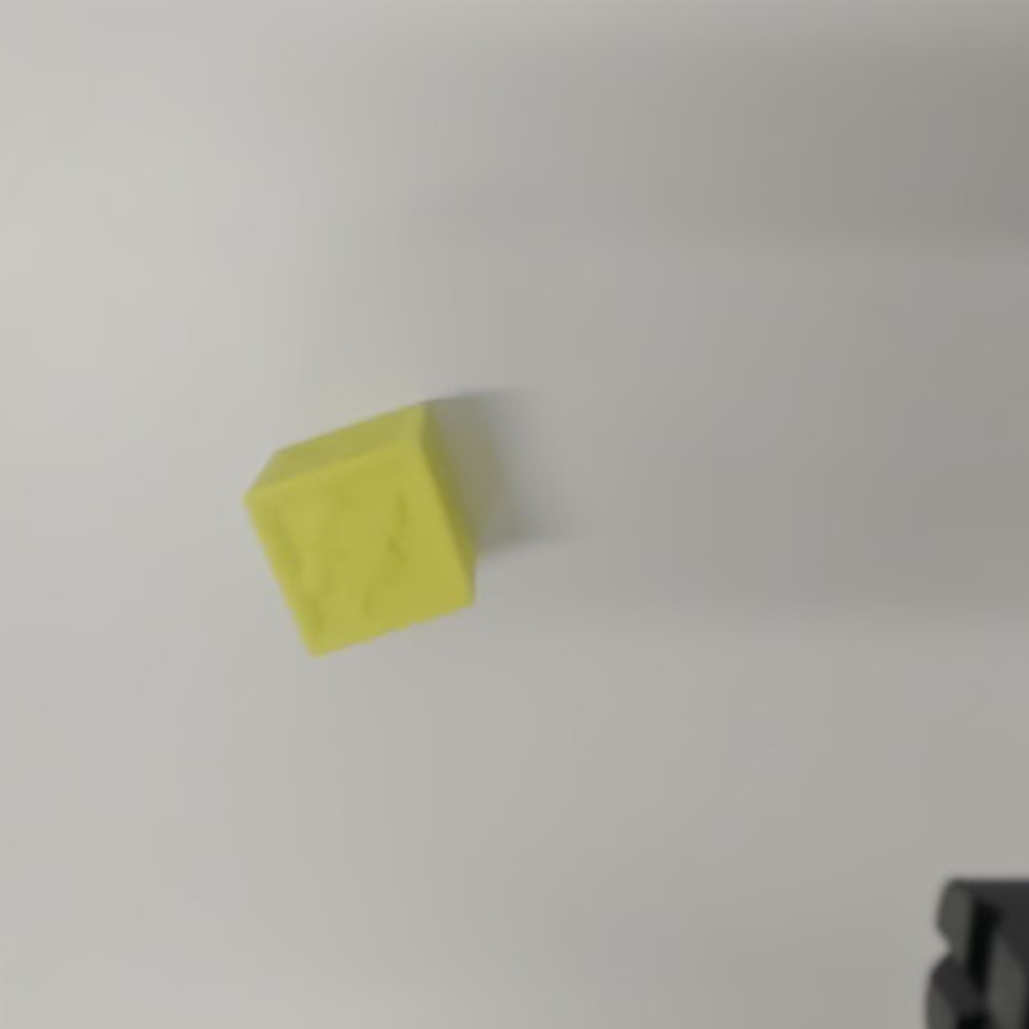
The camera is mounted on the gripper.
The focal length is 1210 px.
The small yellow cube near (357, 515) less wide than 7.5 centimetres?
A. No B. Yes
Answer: B
